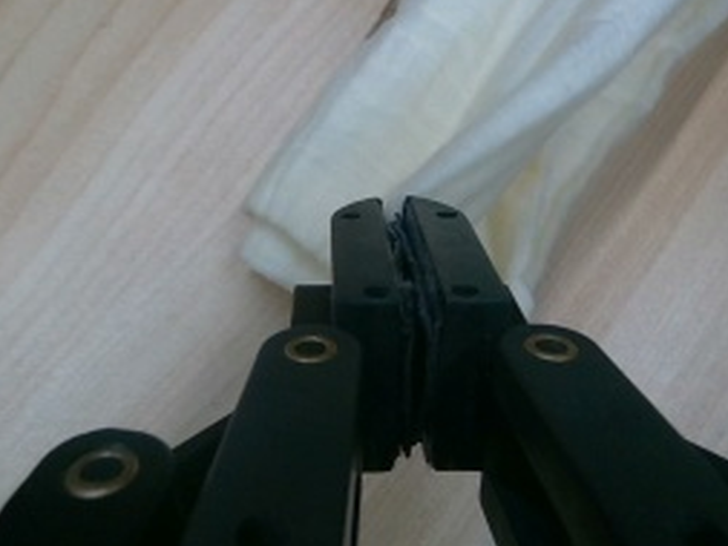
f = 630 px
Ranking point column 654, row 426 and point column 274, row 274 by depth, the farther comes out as point column 274, row 274.
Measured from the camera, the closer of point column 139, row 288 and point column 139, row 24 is point column 139, row 288.
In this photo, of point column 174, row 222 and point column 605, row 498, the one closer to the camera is point column 605, row 498.
